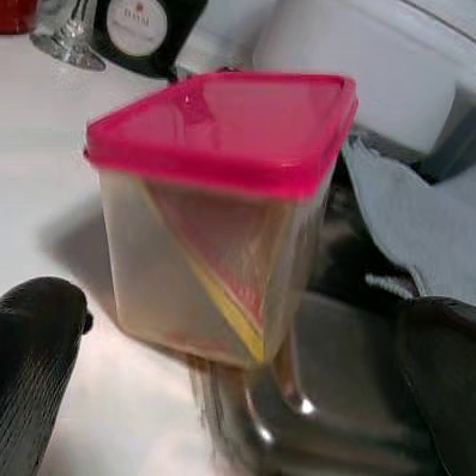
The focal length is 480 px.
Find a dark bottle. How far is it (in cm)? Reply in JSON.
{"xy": [148, 16], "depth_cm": 43.2}
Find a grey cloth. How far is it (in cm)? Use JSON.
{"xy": [475, 240], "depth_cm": 25.0}
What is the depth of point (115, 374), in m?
0.136
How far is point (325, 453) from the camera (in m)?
0.138
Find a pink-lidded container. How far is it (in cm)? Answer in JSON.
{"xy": [217, 163], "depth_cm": 10.9}
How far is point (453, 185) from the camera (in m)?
0.325
